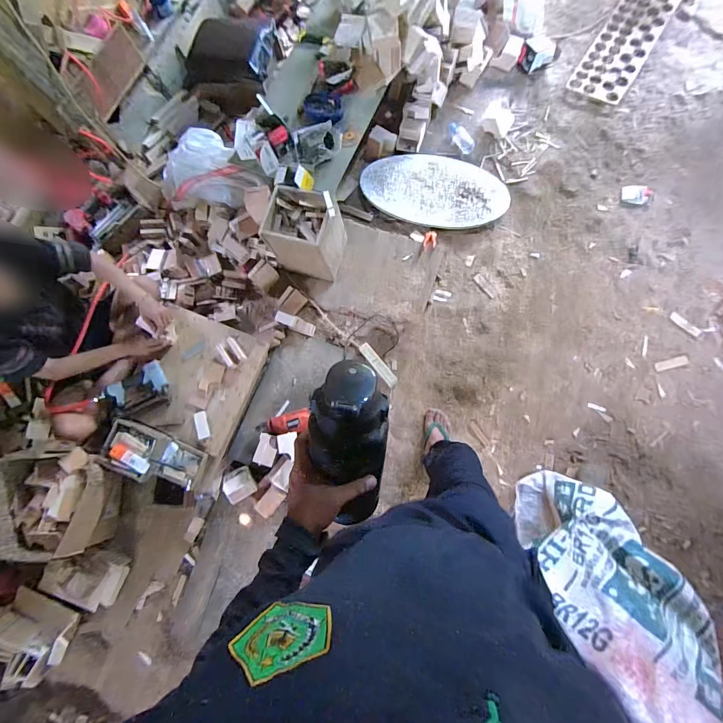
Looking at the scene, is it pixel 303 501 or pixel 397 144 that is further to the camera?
pixel 397 144

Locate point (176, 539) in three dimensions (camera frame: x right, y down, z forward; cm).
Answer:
(-70.2, 67.3, 135.9)

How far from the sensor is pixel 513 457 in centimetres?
133.7

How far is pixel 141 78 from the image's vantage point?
154.7cm

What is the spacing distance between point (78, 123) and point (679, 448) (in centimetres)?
250.5

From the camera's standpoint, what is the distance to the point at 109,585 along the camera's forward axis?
4.393 ft

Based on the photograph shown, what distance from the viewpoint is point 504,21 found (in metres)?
1.525

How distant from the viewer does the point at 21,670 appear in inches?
49.76

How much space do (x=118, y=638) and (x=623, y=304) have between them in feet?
7.536

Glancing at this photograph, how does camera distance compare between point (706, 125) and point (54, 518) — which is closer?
point (54, 518)

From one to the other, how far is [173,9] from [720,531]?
9.775 ft

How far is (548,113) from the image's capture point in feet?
5.053

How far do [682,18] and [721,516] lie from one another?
2.049 m

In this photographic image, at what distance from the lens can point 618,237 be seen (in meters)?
1.434

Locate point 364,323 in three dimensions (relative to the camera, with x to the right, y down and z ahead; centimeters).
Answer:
(1.2, -15.6, 146.7)

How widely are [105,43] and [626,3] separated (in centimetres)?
221.0

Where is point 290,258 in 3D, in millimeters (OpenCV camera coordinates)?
(-278, -404, 1405)

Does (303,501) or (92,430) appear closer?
(303,501)

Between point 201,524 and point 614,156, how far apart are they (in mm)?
2227

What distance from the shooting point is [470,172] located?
1503 millimetres

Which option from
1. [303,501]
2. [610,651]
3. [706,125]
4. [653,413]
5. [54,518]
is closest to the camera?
[303,501]

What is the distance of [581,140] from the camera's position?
1.521 meters

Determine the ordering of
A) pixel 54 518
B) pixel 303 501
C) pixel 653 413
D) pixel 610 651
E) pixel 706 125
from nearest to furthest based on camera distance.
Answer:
pixel 303 501 → pixel 610 651 → pixel 54 518 → pixel 653 413 → pixel 706 125
